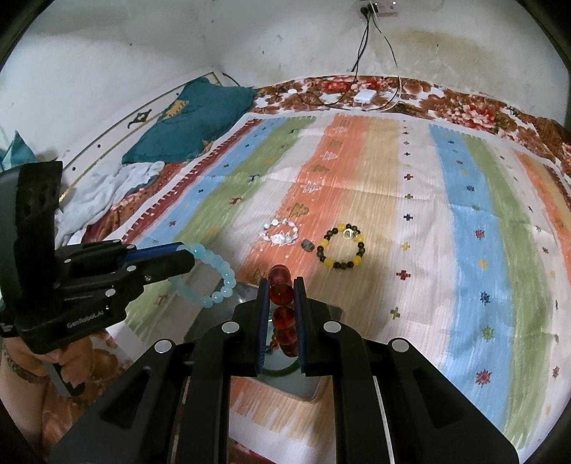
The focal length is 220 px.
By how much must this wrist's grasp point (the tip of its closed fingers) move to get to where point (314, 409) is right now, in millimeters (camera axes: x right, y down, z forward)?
(30, 145, 42)

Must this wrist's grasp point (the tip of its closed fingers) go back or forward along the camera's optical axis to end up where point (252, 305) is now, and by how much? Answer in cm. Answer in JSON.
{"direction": "back", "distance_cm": 3.6}

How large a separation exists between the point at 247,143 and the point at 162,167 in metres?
0.326

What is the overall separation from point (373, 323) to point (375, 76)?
1021 millimetres

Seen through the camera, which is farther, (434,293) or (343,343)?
(434,293)

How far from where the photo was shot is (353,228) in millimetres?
331

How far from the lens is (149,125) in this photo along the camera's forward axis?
0.774 meters

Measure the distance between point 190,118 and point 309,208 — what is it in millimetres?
684

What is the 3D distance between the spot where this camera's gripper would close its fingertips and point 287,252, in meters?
0.198

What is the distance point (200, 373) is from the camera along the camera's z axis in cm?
5.1

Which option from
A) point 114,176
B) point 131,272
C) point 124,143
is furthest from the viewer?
point 124,143

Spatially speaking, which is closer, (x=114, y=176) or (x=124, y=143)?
(x=114, y=176)

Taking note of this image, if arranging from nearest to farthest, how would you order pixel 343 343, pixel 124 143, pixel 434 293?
pixel 343 343
pixel 434 293
pixel 124 143

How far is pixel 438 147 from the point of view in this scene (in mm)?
437

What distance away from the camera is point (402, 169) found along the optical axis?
405 millimetres

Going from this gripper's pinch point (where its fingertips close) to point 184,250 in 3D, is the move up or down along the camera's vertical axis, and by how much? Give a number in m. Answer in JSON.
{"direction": "up", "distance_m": 0.025}

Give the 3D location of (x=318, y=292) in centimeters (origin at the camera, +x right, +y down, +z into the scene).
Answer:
(4.4, 7.5, 27.4)

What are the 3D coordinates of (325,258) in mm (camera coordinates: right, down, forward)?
(57, 34, 303)

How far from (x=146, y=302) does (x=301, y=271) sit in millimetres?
266

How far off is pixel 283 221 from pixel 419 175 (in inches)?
11.69

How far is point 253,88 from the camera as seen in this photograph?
1.030 metres

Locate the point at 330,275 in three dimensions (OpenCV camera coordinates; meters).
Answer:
(0.062, 0.055, 0.287)

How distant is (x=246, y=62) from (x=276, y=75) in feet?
0.675

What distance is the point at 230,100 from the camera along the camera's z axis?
2.728 ft

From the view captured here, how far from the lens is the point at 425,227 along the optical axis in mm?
297

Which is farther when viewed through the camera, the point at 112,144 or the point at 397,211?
the point at 112,144

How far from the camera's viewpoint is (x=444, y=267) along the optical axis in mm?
245
